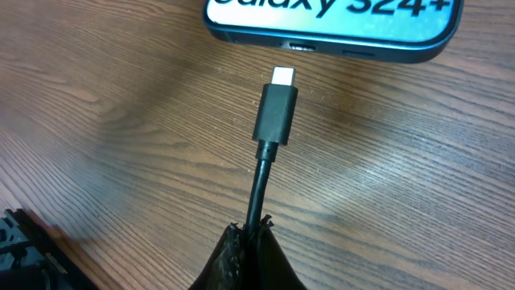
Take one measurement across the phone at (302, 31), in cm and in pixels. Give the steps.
Real size ≈ 7.1 cm
Edge pixels: (210, 31), (455, 31)
Size in pixels = 455 - 210 = 245 px
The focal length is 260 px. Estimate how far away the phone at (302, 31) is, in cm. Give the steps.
Depth = focal length * real size / size in pixels = 260 * 7.1 / 245 = 7.5 cm
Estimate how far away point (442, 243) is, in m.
0.196
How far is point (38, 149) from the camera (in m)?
0.413
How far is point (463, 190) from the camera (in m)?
0.198
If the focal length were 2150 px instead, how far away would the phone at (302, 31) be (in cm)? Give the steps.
Depth = focal length * real size / size in pixels = 2150 * 7.1 / 245 = 62.3 cm
